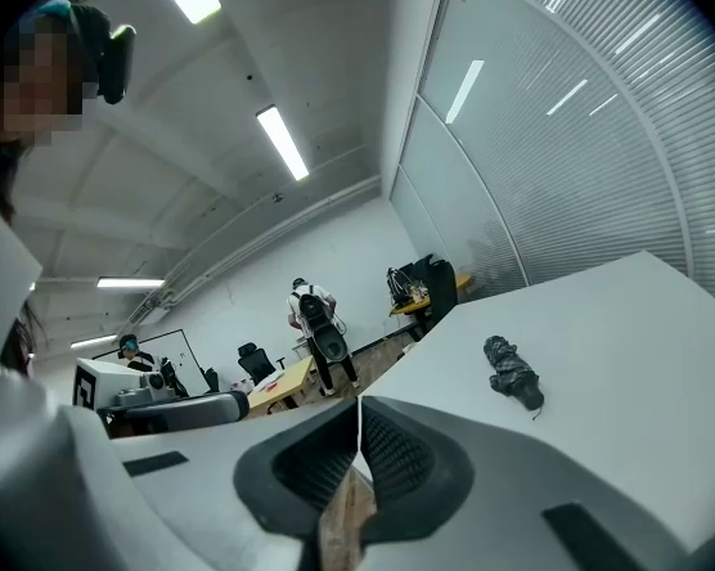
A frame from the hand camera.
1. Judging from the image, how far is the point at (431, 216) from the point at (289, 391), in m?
2.329 m
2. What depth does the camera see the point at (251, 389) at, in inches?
130.8 in
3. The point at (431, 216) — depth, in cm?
224.6 cm
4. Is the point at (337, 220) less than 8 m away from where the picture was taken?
Yes
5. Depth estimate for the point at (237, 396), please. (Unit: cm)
13.3 cm
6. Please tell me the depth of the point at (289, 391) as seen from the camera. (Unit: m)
1.117 m
